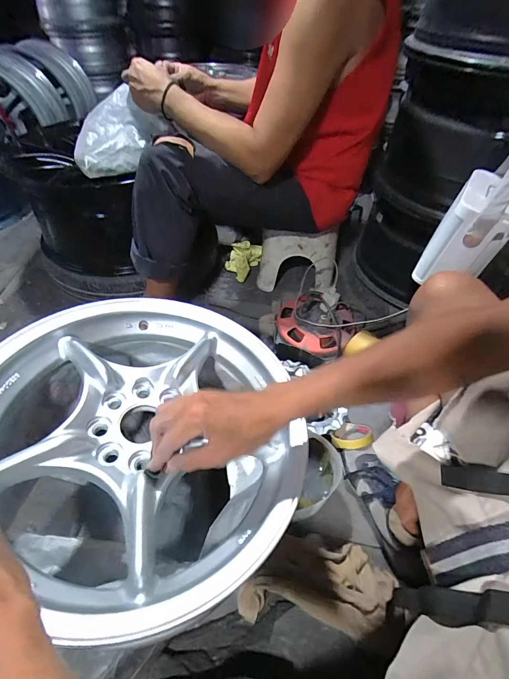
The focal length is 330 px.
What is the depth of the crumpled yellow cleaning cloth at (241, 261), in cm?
113.5
